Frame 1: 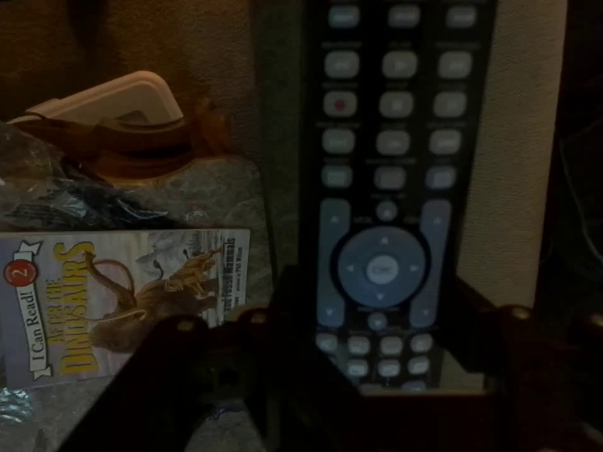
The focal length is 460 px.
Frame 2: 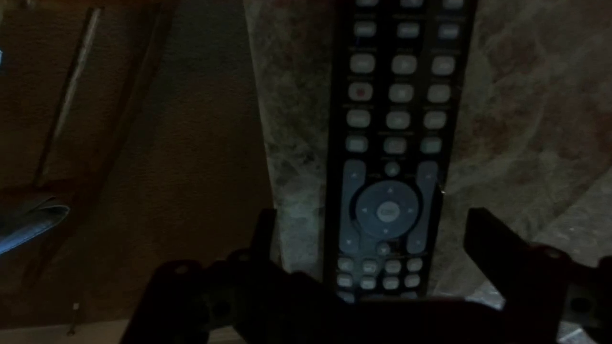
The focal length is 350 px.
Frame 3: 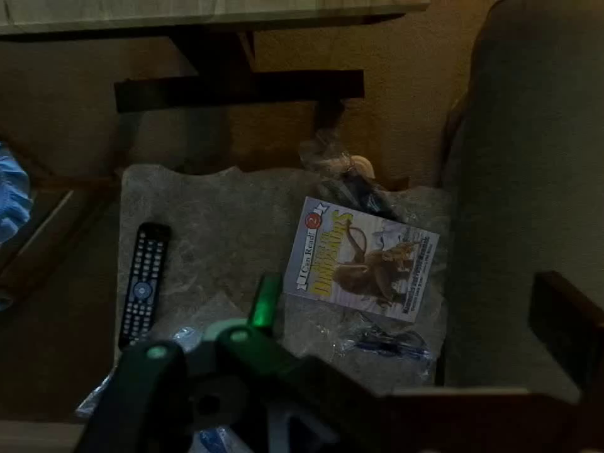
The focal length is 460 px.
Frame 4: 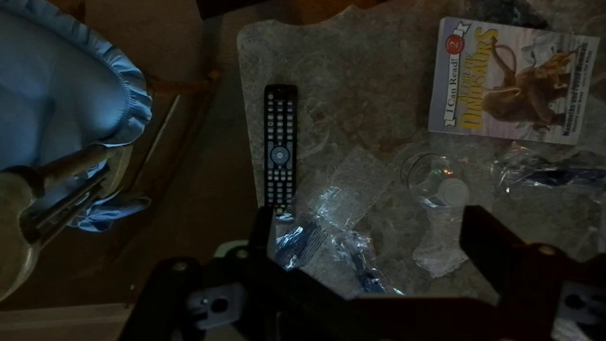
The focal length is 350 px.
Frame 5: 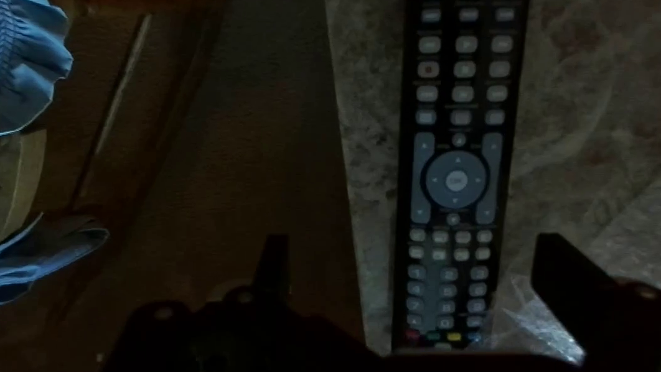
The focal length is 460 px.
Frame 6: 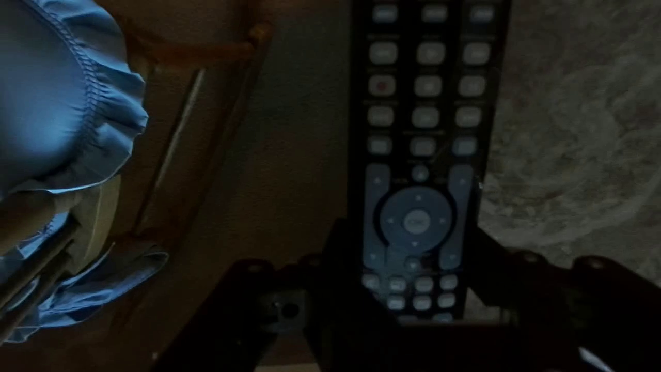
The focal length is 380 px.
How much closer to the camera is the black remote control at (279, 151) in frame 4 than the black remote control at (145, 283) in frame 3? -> 21.3 cm.
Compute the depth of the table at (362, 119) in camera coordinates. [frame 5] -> About 22.1 cm.
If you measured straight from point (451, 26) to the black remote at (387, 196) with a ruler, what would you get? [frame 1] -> About 4.8 cm.
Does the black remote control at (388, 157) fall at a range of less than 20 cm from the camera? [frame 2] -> Yes.
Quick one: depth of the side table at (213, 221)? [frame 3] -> About 75.0 cm.
